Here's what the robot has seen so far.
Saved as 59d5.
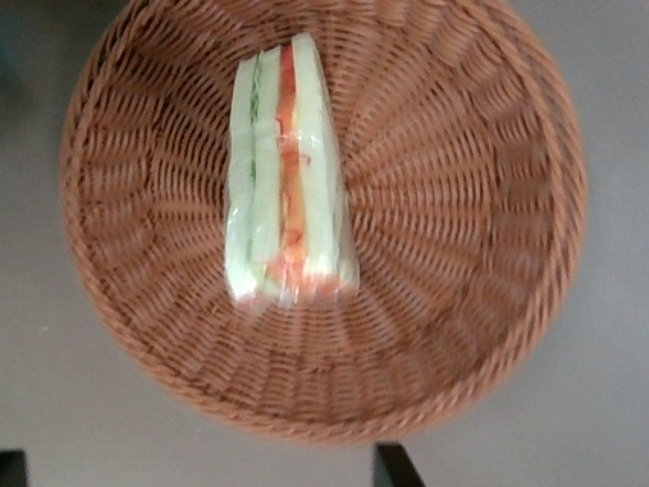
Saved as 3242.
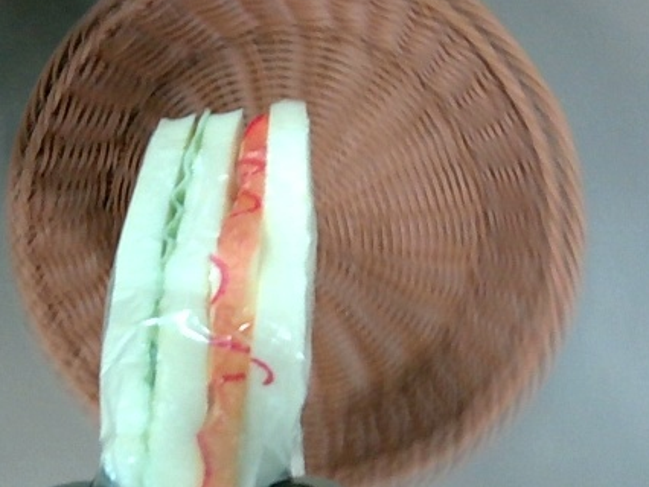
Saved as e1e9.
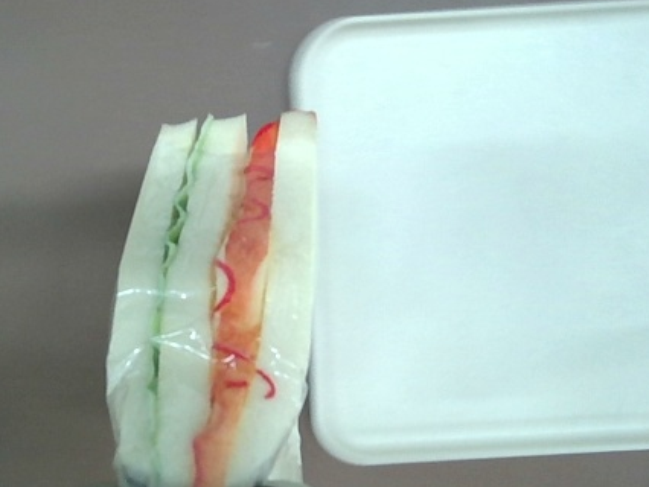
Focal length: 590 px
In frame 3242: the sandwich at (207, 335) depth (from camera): 12.9 cm
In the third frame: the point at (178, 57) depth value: 33.3 cm
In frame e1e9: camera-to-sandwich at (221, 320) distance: 13.8 cm
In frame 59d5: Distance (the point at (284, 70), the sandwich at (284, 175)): 6.7 cm
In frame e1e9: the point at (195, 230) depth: 15.6 cm
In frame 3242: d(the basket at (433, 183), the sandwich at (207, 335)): 22.2 cm
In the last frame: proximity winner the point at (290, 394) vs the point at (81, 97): The point at (290, 394)
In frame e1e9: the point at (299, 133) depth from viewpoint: 18.5 cm
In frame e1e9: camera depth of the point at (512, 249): 36.2 cm
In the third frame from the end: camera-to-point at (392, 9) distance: 31.8 cm
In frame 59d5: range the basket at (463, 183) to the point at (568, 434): 19.3 cm
